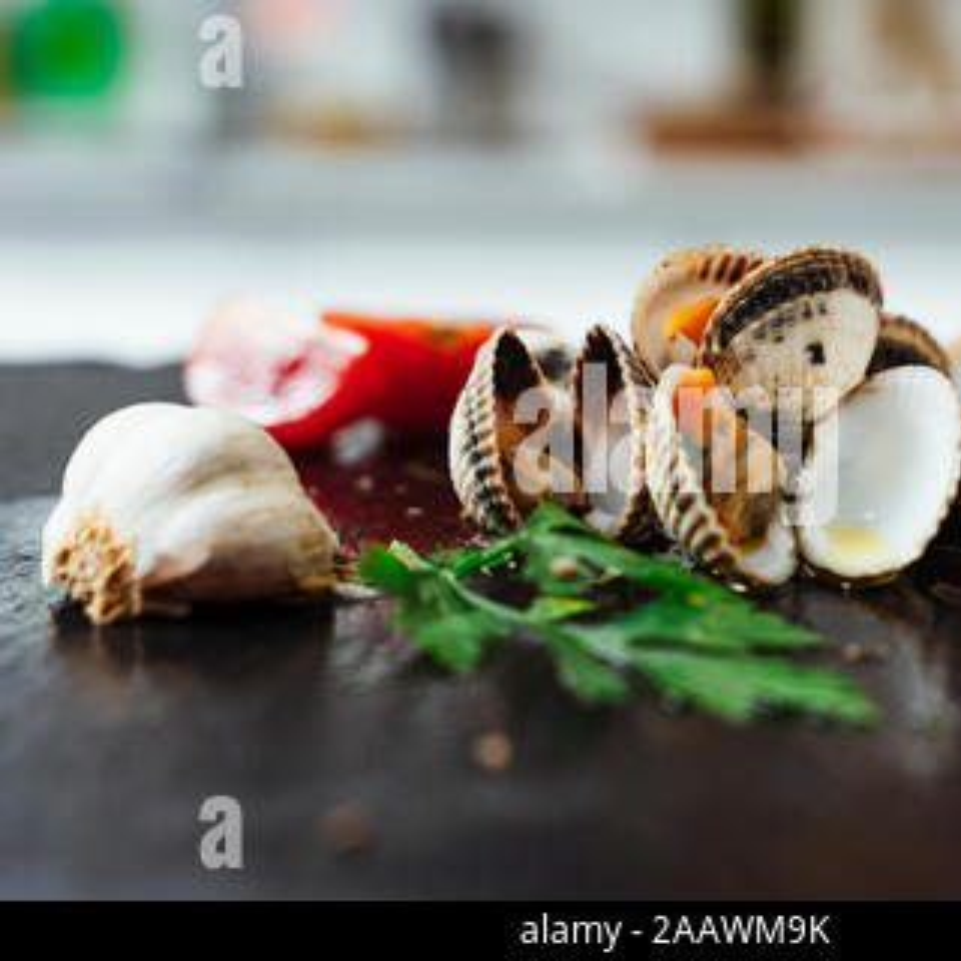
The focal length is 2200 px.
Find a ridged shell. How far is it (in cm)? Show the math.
Pixel: (698, 503)
Edge pixels: (653, 400), (764, 584)
Size in the image = √((764 - 653)² + (584 - 400)²) = 215 px
True size ≈ 3.1 cm
Depth = focal length × true size / size in the image = 2200 × 3.1 / 215 = 31.7 cm
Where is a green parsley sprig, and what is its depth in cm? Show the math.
Pixel: (605, 623)
Edge pixels: (358, 563), (875, 707)
Size in the image = √((875 - 358)² + (707 - 563)²) = 537 px
True size ≈ 7.4 cm
Depth = focal length × true size / size in the image = 2200 × 7.4 / 537 = 30.3 cm
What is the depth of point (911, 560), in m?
0.327
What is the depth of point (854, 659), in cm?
30.7
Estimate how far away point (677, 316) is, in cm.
35.2
